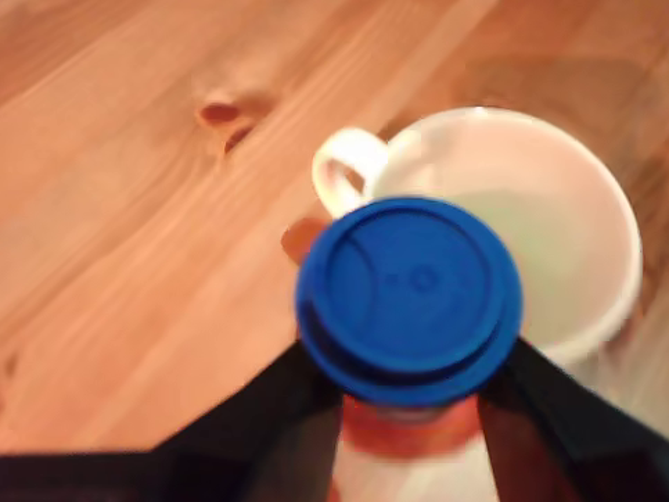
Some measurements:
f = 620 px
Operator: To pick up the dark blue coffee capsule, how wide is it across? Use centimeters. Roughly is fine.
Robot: 3 cm
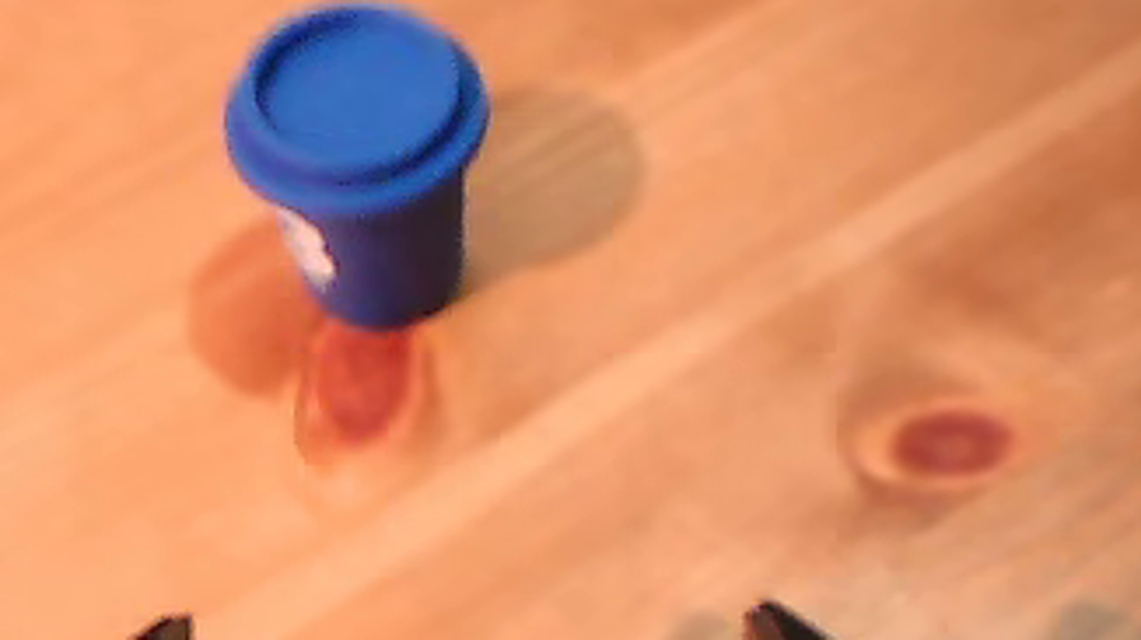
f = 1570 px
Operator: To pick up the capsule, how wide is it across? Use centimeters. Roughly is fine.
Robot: 3 cm
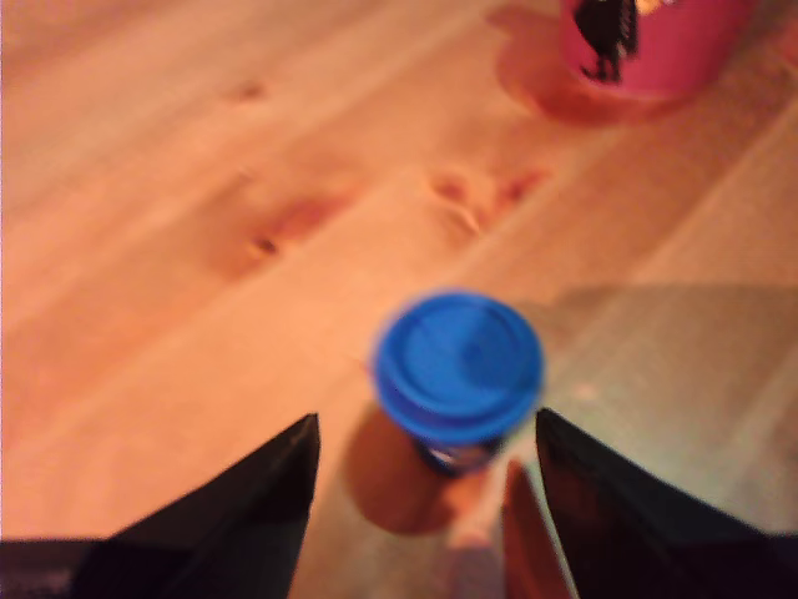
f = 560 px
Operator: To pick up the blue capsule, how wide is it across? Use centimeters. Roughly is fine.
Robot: 3 cm
